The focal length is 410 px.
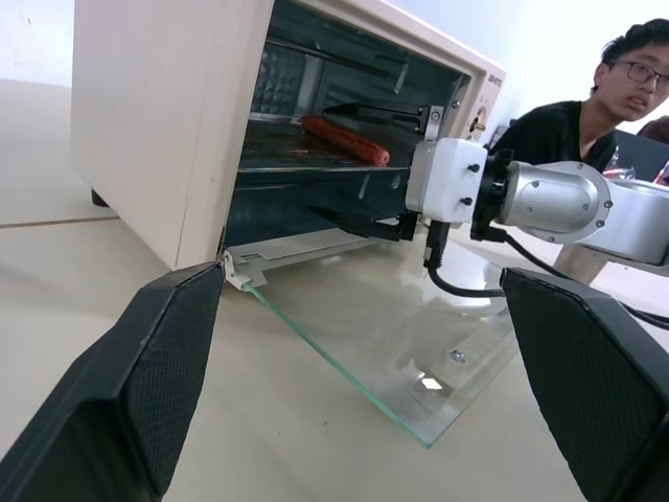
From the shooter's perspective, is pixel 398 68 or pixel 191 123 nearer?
pixel 191 123

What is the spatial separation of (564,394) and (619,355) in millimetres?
16

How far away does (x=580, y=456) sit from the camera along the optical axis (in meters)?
0.071

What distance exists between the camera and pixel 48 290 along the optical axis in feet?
0.786

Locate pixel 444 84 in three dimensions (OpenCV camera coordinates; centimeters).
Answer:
(9.9, -15.2, 36.9)

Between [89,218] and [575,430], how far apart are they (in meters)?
0.335

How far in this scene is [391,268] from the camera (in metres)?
0.378

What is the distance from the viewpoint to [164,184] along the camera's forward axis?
23.2 centimetres

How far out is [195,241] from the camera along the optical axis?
226mm

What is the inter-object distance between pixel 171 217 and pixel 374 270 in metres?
0.187

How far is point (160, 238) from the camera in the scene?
24.7cm

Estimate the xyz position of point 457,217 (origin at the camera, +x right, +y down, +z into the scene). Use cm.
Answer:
(7.7, -2.2, 26.0)

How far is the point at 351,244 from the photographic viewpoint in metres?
0.330

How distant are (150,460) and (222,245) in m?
0.180

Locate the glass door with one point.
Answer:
[387, 346]

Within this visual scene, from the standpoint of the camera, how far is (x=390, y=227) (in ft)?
1.027

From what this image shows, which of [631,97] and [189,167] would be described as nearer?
[189,167]
